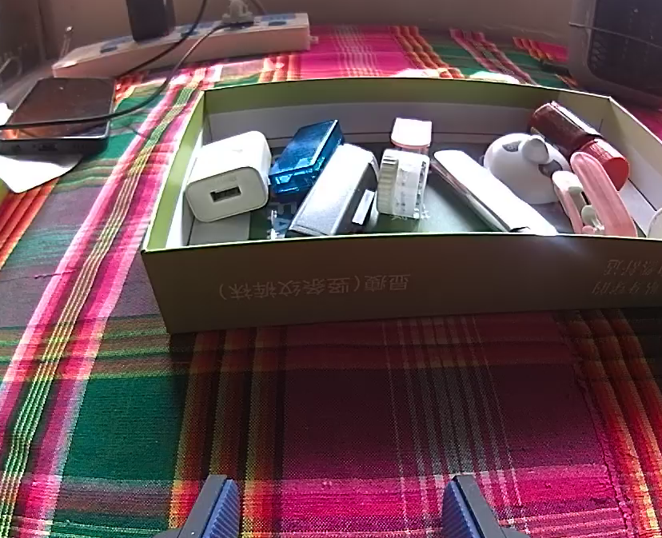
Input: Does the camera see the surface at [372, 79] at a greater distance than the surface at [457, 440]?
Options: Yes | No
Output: Yes
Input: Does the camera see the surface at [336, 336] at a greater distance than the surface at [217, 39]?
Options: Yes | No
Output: No
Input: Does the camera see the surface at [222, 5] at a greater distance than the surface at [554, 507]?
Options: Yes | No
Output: Yes
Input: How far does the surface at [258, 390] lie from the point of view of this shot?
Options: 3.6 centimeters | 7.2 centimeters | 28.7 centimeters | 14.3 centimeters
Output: 14.3 centimeters
